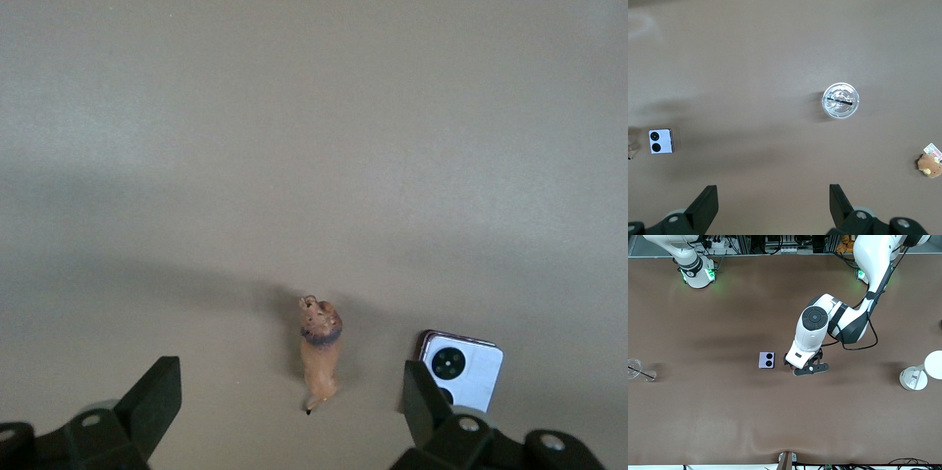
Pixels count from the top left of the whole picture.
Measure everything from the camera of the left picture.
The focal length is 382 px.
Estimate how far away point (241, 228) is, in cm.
33.3
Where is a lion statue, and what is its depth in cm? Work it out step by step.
Location: (321, 353)
Edge pixels: (301, 354), (338, 352)
Apparent span = √((338 − 301)² + (354 − 352)²) = 37 px
Physical span ≈ 3.0 cm
Distance from the camera = focal length × physical span ÷ apparent span = 382 × 3.0 ÷ 37 = 31.0 cm
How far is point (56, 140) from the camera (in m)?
0.32
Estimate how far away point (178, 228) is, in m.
0.33
